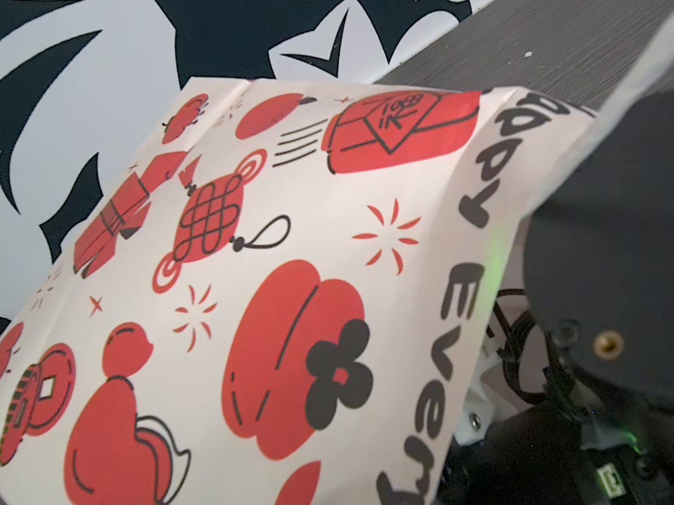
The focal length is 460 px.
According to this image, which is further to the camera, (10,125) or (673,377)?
(10,125)

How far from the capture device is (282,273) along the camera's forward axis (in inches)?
6.71

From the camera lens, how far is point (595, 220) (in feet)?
0.25

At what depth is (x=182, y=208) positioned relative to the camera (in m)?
0.23

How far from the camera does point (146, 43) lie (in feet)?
1.53

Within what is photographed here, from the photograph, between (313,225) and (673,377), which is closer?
(673,377)

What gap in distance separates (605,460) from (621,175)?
0.260 feet

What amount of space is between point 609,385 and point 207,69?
501 mm

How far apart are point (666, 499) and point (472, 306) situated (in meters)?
0.07

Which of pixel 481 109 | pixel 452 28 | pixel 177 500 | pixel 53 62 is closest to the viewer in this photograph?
pixel 481 109

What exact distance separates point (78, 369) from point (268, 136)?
0.13 meters

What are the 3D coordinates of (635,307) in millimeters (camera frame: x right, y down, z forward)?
(46, 8, 64)

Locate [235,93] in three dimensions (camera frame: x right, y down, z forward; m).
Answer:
(-0.050, -0.077, 0.257)

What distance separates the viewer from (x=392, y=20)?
1.719 feet

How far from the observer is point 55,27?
1.450ft

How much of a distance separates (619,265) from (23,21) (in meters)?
0.50

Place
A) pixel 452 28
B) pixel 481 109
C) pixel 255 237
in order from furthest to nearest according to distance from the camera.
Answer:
1. pixel 452 28
2. pixel 255 237
3. pixel 481 109

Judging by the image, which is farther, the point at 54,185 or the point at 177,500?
the point at 54,185

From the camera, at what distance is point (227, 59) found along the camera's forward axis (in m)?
0.50

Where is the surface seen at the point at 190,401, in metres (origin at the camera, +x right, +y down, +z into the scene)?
(-0.051, 0.050, 0.175)

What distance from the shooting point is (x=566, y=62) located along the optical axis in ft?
1.34

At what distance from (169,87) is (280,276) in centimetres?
38.7

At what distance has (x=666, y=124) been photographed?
7.3 centimetres
